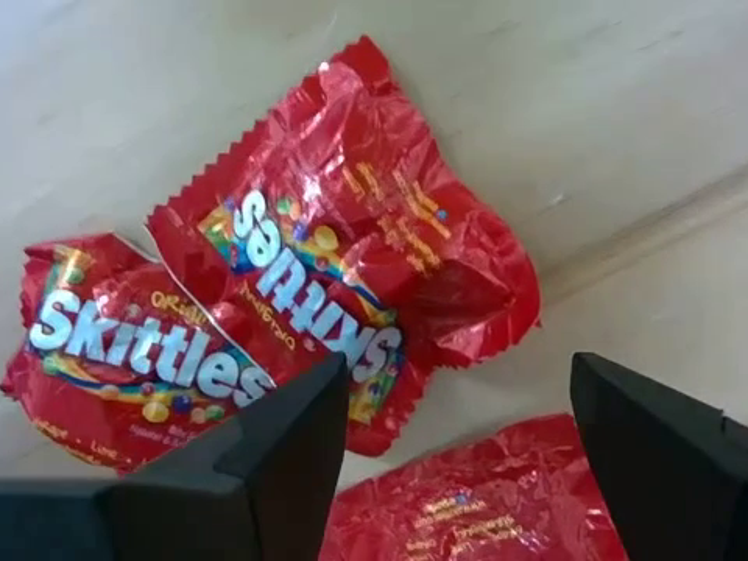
Per the wrist feed, pointing the jaws at the red sweet packet @ <337, 250> needs a move up.
The red sweet packet @ <337, 250> lies to the gripper's left.
Depth-wise, along the approach, the red sweet packet @ <337, 250> lies in front of the fingers by 0.009 m.
